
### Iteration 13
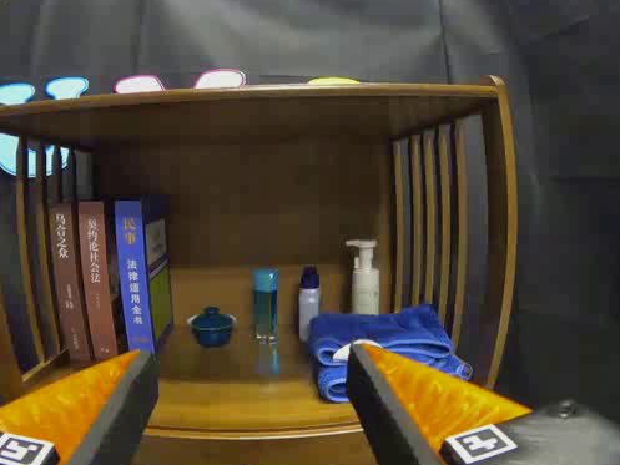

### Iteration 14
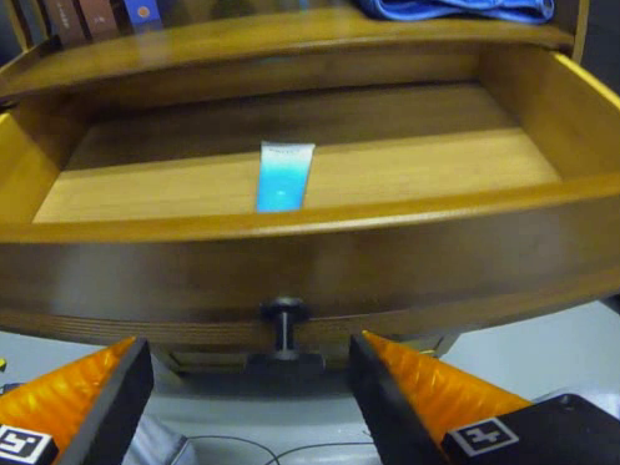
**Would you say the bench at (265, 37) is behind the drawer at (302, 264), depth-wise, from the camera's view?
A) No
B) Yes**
B

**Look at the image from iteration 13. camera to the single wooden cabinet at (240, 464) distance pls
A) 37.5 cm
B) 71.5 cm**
A

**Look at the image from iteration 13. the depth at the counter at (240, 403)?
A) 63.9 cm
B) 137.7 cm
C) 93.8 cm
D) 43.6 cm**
D

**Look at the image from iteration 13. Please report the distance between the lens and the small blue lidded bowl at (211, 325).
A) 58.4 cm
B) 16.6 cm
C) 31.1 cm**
A

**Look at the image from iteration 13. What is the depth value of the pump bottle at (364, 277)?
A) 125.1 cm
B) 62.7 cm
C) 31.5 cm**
B

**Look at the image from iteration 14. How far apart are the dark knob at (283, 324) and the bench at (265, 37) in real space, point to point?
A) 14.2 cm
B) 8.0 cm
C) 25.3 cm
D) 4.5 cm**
C

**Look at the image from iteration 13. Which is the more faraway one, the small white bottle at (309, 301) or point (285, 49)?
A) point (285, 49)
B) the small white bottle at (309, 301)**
A

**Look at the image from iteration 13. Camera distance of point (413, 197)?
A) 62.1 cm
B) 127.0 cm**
A

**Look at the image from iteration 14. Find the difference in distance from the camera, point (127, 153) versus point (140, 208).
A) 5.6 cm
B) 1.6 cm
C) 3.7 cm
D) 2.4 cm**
A

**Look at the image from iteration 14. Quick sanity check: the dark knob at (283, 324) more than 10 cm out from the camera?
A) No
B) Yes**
B

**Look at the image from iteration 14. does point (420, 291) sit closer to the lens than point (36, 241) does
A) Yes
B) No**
B

